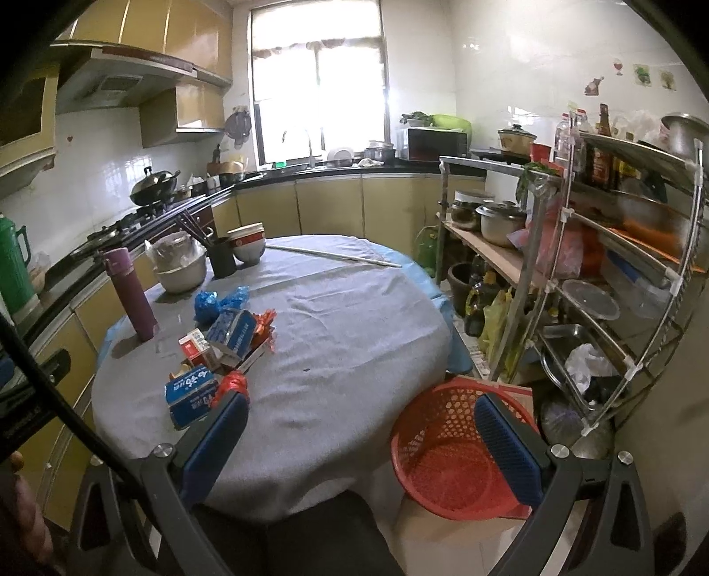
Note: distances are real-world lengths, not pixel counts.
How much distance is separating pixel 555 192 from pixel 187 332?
870 millimetres

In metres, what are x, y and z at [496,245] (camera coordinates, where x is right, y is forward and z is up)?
(0.488, 0.864, 0.240)

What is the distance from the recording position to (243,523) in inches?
9.89

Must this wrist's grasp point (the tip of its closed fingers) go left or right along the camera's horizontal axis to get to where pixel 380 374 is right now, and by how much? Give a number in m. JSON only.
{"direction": "right", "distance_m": 0.031}

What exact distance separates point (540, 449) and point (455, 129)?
206.4 cm

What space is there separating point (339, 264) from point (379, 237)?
114.4cm

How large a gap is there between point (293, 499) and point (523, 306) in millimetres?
682

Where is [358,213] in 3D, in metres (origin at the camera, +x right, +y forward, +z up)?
(-0.002, 1.692, 0.642)

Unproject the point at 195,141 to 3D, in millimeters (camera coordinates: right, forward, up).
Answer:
(-1390, 1666, 1460)

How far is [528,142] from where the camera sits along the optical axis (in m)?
0.761

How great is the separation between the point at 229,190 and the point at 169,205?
443mm

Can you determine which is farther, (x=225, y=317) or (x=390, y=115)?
(x=390, y=115)

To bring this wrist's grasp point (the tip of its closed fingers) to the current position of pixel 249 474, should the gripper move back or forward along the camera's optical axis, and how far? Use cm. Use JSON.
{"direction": "forward", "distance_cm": 13.8}

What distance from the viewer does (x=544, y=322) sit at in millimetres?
771

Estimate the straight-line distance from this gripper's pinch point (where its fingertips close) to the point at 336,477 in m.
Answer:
0.242

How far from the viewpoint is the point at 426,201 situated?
1658mm

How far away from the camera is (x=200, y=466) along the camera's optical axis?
0.066 meters

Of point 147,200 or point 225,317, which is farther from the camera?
point 147,200

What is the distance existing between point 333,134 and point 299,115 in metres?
0.342

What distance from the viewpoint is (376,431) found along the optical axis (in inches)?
12.91

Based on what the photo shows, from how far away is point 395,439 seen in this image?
1.153 feet

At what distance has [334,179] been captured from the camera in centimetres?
157.2

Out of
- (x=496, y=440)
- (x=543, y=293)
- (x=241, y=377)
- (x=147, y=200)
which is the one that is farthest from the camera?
(x=147, y=200)

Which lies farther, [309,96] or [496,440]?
[309,96]

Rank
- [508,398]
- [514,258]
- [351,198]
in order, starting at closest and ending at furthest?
1. [508,398]
2. [514,258]
3. [351,198]

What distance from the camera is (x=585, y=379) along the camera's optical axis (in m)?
0.451

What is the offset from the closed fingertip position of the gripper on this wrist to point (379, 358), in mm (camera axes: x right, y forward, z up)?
(31, 292, -35)
